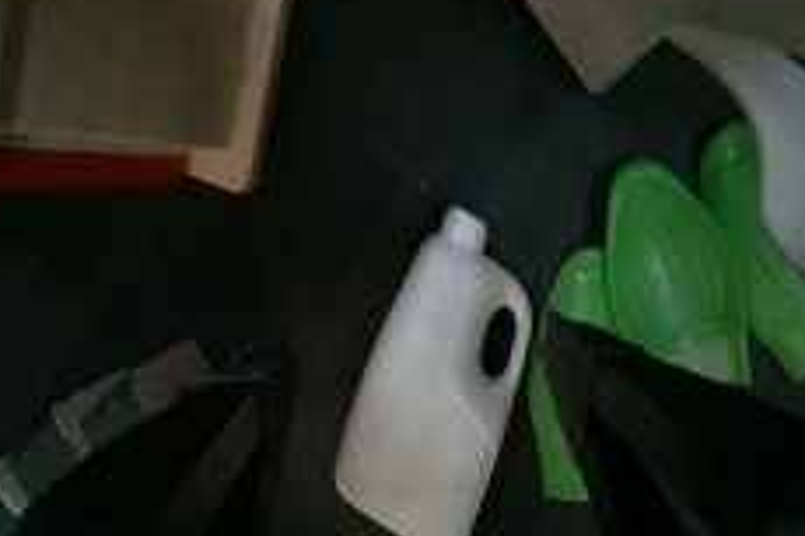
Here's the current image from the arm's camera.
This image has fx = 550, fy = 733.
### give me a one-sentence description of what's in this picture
A white plastic bottle with a handle lies on a dark surface between black gripper fingers, with bright green plastic pieces to its right and a beige and red object at the upper left.

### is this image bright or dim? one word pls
Dim

### open gripper how much for the detergent bottle near (432, 394)?
Something like 0.040 m.

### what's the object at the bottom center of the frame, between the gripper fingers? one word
Bottle

